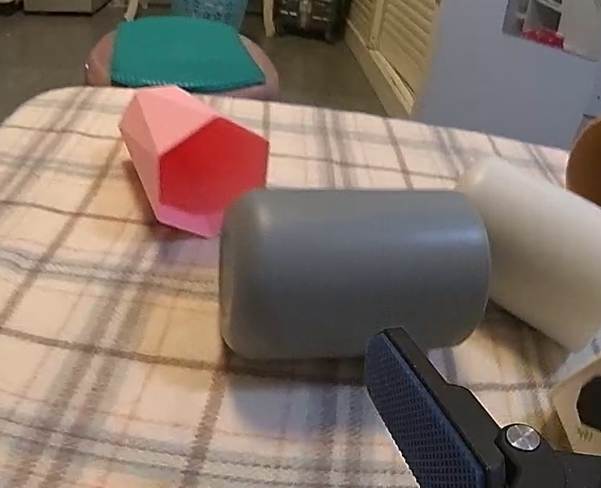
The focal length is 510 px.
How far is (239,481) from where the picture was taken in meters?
0.17

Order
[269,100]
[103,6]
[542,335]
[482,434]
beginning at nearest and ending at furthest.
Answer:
[482,434], [542,335], [269,100], [103,6]

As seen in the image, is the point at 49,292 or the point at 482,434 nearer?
the point at 482,434

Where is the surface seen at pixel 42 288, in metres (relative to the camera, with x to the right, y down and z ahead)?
(-0.118, 0.023, 0.213)

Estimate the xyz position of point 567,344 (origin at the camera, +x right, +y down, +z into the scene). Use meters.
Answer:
(0.139, 0.052, 0.228)

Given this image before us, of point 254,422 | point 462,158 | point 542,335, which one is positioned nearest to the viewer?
point 254,422

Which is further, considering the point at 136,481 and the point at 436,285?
the point at 436,285

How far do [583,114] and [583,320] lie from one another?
60.86 inches

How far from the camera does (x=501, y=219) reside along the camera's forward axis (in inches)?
9.13

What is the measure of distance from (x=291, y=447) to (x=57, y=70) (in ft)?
6.09

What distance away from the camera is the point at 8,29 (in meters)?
1.98

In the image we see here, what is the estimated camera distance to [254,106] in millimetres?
408

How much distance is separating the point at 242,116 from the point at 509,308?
24.9 centimetres

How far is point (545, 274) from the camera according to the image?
0.22 m

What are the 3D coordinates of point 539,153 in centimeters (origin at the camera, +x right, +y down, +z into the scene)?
(23.3, -7.7, 44.0)

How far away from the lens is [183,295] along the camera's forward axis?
23.1 cm

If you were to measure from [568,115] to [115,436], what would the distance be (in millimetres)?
1664

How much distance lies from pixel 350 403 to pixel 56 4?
8.788ft

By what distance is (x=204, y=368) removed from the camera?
0.20 meters

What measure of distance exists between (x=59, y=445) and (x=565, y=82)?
1631mm

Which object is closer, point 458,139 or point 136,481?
point 136,481

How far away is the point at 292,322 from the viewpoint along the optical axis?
0.18 m

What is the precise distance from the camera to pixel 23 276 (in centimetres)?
21.6
